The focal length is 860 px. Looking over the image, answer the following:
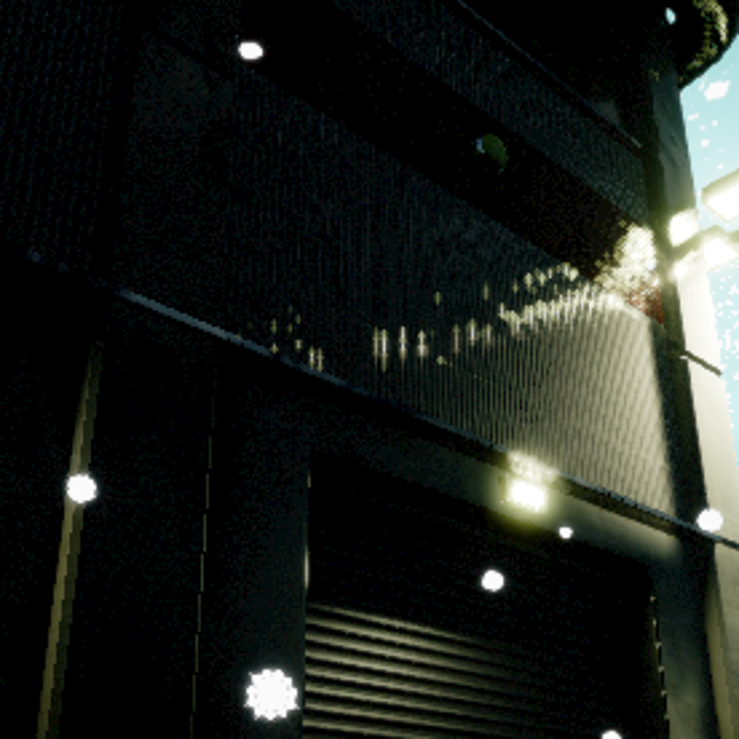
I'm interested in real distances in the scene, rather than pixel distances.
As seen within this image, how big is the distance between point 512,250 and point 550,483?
2784 millimetres

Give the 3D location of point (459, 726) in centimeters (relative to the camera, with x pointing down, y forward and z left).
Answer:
(324, 748, -80)

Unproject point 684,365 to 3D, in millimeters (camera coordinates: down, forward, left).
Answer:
(86, 11911, -3935)

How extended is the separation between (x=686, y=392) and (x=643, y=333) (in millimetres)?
921

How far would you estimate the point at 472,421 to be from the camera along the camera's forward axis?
28.5 feet

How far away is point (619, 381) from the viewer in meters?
11.0

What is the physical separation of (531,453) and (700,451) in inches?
126

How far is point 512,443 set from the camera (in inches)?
355

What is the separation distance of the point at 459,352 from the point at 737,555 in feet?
15.8

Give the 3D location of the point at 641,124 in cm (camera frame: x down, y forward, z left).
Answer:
(-335, 1397, -378)

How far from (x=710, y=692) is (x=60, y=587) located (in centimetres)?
796

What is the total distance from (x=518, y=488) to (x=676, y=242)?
19.3 feet

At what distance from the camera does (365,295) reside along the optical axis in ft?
27.1

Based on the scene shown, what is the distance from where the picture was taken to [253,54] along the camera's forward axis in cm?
625

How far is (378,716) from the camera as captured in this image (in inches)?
271

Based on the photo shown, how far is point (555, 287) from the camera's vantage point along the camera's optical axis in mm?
10710

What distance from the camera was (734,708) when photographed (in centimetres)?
976

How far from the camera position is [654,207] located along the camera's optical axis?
13.2m
